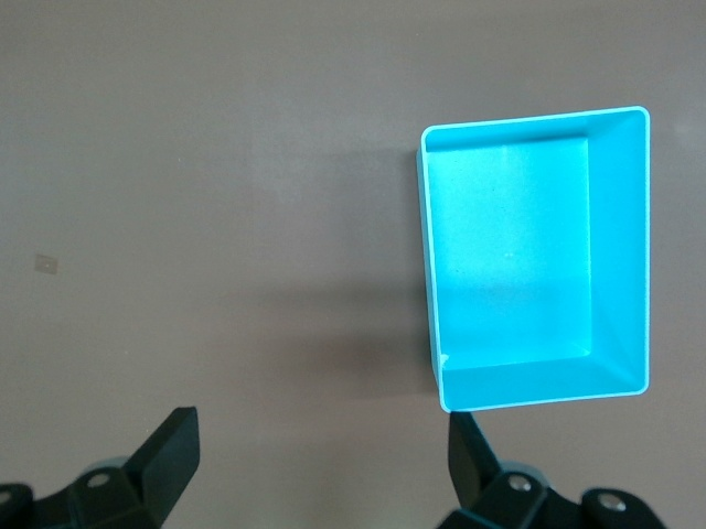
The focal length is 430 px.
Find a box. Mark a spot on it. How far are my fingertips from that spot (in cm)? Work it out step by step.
Where the fingertips would meet: at (327, 421), depth ≈ 16.4 cm
Box: at (619, 243), depth ≈ 50.3 cm
Ahead = object depth - fingertip depth = 50.3 - 16.4 = 33.9 cm
Right of the fingertips ≈ 32.4 cm
Down from the fingertips ≈ -8.7 cm
Distance = √(ahead² + right² + down²) = √(33.9² + 32.4² + (-8.7)²) = 47.7 cm
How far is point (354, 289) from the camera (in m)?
0.569
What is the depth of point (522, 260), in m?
0.561
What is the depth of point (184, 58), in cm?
52.6
